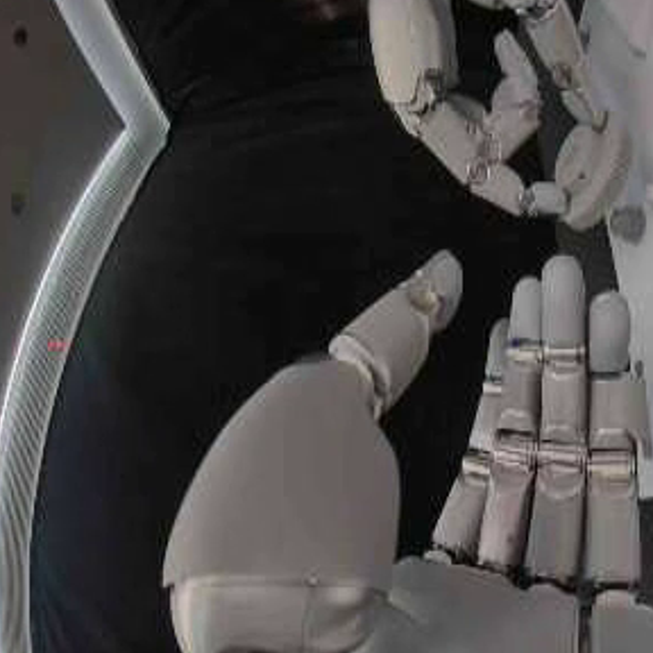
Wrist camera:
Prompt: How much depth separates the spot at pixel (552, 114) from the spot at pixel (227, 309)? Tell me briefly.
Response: Around 23.3 inches, I think.

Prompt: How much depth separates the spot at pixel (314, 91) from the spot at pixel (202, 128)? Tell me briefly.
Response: Around 8.3 inches, I think.

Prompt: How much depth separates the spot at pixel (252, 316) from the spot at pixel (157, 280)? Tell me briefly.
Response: Around 9.2 inches, I think.

